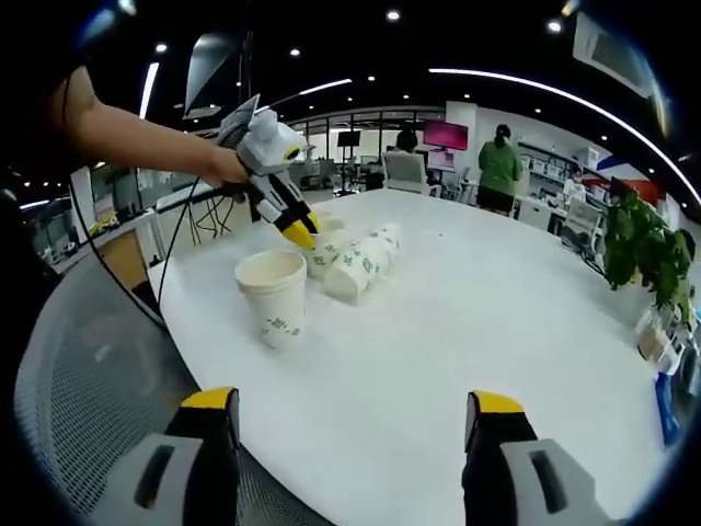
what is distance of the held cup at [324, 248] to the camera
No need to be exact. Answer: about 32 cm
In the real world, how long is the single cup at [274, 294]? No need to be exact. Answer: about 9 cm
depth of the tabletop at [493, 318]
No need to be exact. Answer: about 25 cm
